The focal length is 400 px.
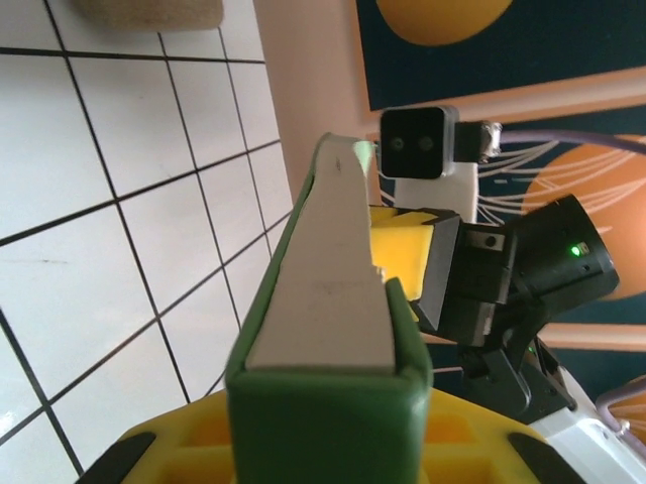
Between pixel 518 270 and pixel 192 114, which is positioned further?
pixel 192 114

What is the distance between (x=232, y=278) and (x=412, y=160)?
0.257 meters

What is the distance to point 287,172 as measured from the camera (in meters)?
0.565

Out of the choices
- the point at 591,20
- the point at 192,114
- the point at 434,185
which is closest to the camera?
the point at 434,185

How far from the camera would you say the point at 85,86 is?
0.271 metres

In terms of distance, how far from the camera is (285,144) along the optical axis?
0.559 m

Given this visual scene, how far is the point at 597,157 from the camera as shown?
498 mm

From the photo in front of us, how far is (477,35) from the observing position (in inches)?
19.80

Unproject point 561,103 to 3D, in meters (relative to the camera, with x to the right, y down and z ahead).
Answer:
(0.305, -0.179, 0.500)

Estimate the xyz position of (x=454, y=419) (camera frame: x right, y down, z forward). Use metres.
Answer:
(0.023, 0.031, 0.069)

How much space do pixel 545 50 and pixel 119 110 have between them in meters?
0.489

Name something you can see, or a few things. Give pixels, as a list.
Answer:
- tan pouch (141,10)

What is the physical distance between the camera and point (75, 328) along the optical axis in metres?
0.258

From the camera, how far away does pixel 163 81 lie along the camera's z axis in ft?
1.114

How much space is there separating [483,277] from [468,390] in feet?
0.390

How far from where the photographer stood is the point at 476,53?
51.0 cm

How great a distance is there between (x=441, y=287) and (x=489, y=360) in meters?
0.125

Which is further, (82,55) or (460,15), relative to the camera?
(460,15)
